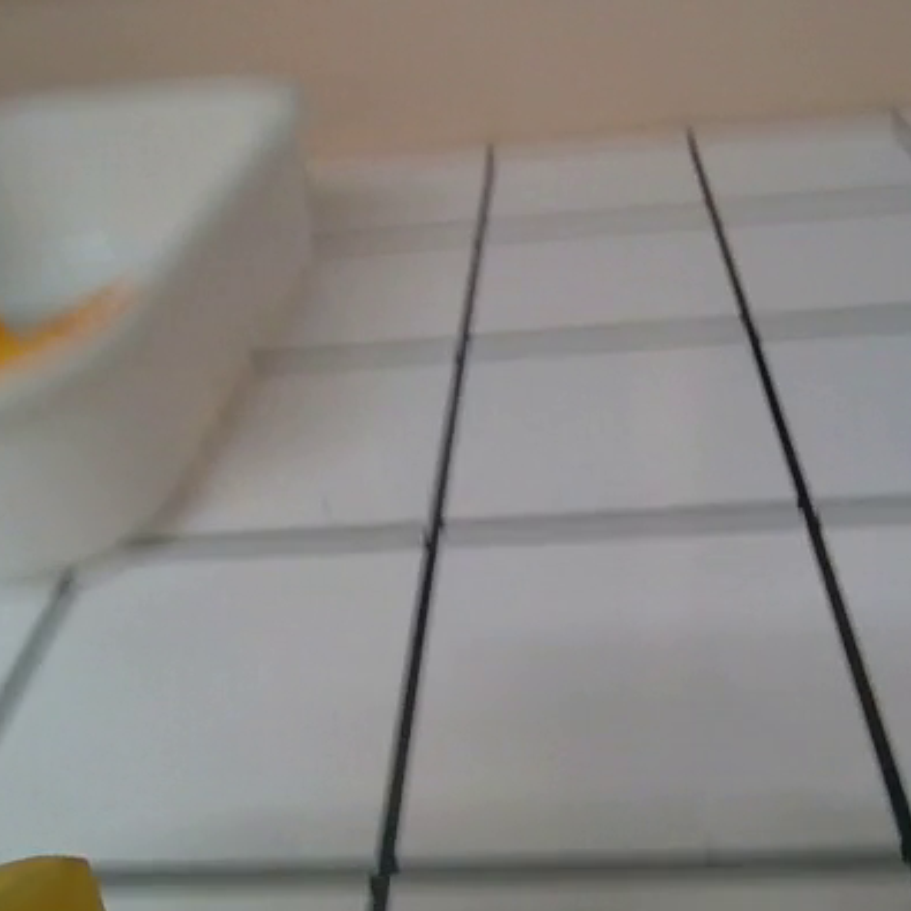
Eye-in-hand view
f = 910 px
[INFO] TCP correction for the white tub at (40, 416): left 113 mm, then up 10 mm
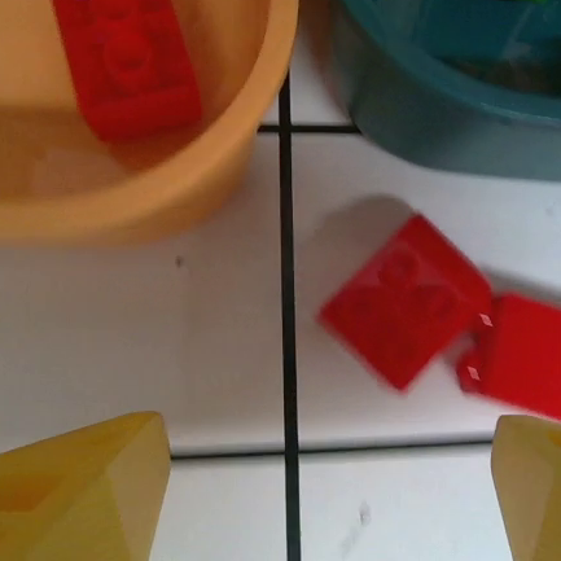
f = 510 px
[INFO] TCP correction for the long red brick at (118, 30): left 60 mm, then up 65 mm
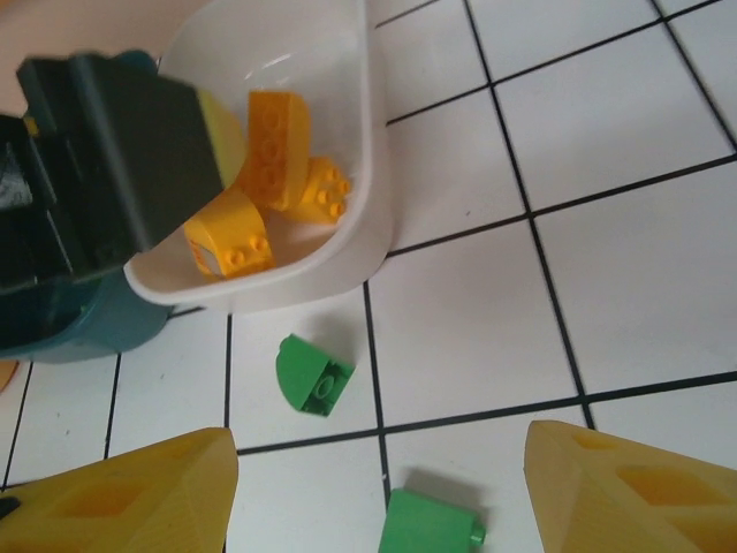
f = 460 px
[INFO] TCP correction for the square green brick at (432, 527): right 26 mm, then down 113 mm
